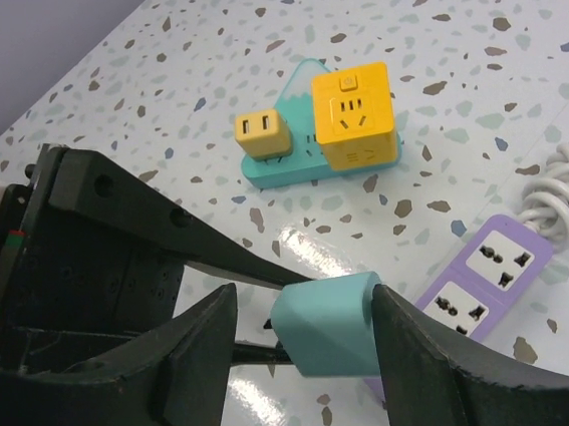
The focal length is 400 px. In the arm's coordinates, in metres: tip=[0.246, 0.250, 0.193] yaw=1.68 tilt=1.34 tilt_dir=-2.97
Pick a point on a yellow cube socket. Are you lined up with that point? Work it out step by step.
Yellow cube socket: pixel (262, 132)
Where the gripper would land if it went straight down: (367, 368)
Gap right in the picture ≈ -0.064 m
Gap up in the picture ≈ 0.179 m
Picture right, in the arm's axes = (cos(yaw), sin(yaw)) = (cos(1.68), sin(1.68)) = (-0.109, 0.994)
Picture up, in the arm's axes = (-sin(yaw), cos(yaw)) = (-0.994, -0.109)
Move = gap right · picture right + gap up · picture up = -0.064 · (-0.109, 0.994) + 0.179 · (-0.994, -0.109) = (-0.171, -0.083) m
Target = tip + move = (0.246, 0.250) + (-0.171, -0.083) = (0.075, 0.167) m
Length of the move = √((-0.171)² + (-0.083)²) = 0.190 m
Lined up (within 0.02 m)? 0.190 ≥ 0.02, so no
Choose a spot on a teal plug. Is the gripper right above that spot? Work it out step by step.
Teal plug: pixel (322, 318)
Where the gripper would land if it went straight down: (367, 368)
Gap right in the picture ≈ 0.005 m (as if seen from straight overhead; perspective puts the point's pixel left of the landing spot)
Gap up in the picture ≈ -0.008 m (as if seen from straight overhead; perspective puts the point's pixel above the landing spot)
Picture right, in the arm's axes = (cos(yaw), sin(yaw)) = (cos(1.68), sin(1.68)) = (-0.109, 0.994)
Picture up, in the arm's axes = (-sin(yaw), cos(yaw)) = (-0.994, -0.109)
Move = gap right · picture right + gap up · picture up = 0.005 · (-0.109, 0.994) + (-0.008) · (-0.994, -0.109) = (0.007, 0.006) m
Target = tip + move = (0.246, 0.250) + (0.007, 0.006) = (0.253, 0.256) m
Length of the move = √(0.007² + 0.006²) = 0.009 m
Lined up (within 0.02 m)? 0.009 < 0.02, so yes
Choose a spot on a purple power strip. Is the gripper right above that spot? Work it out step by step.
Purple power strip: pixel (490, 295)
Where the gripper would land if it went straight down: (367, 368)
Gap right in the picture ≈ 0.092 m
Gap up in the picture ≈ 0.038 m
Picture right, in the arm's axes = (cos(yaw), sin(yaw)) = (cos(1.68), sin(1.68)) = (-0.109, 0.994)
Picture up, in the arm's axes = (-sin(yaw), cos(yaw)) = (-0.994, -0.109)
Move = gap right · picture right + gap up · picture up = 0.092 · (-0.109, 0.994) + 0.038 · (-0.994, -0.109) = (-0.048, 0.087) m
Target = tip + move = (0.246, 0.250) + (-0.048, 0.087) = (0.198, 0.337) m
Length of the move = √((-0.048)² + 0.087²) = 0.099 m
Lined up (within 0.02 m)? 0.099 ≥ 0.02, so no
